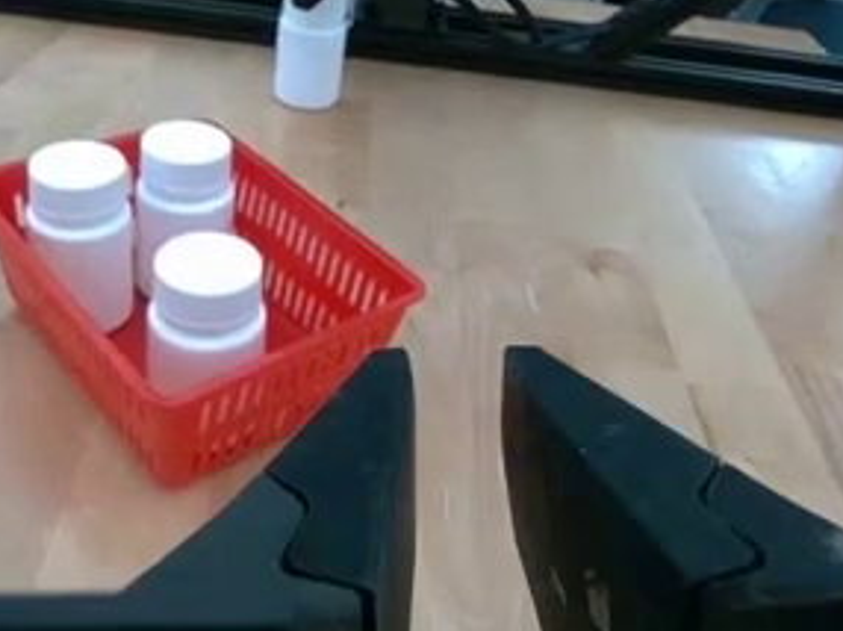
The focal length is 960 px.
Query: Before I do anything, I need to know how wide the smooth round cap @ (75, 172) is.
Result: approx. 3.5 cm
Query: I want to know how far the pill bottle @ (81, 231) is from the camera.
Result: approx. 35.5 cm
